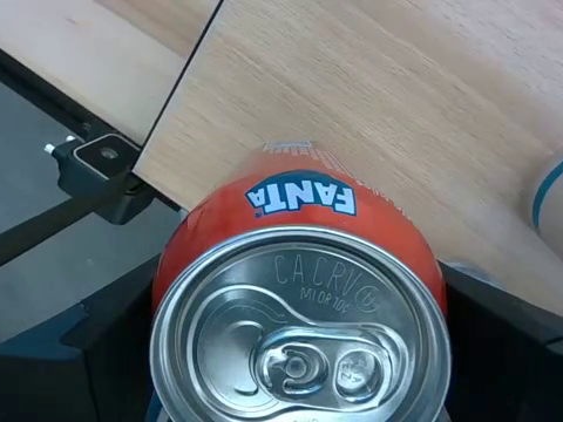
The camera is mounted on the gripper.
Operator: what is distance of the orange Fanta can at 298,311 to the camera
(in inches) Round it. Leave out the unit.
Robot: 3
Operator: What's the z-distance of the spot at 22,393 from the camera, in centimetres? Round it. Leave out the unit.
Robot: 5
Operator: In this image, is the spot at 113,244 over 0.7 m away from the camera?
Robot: yes
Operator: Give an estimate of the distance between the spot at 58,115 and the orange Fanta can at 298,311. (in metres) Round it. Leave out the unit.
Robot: 0.25
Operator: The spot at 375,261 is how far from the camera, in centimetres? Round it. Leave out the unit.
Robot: 7
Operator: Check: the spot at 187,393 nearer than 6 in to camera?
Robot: yes
